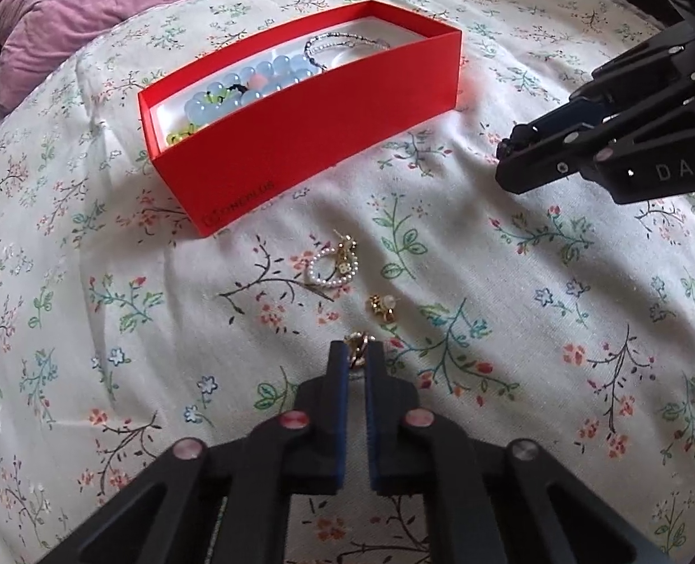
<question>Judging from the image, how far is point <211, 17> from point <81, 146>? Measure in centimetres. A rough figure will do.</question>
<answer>Straight line: 21 cm.</answer>
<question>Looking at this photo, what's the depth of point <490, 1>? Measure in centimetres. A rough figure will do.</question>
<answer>Point <490, 1> sits about 29 cm away.</answer>
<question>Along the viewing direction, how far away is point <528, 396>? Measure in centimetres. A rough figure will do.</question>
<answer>Around 11 cm.</answer>
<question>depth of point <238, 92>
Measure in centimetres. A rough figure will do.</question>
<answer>The camera is 17 cm from point <238, 92>.</answer>
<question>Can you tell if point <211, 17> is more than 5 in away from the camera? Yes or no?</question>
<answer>yes</answer>
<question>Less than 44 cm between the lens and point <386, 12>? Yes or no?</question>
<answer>yes</answer>
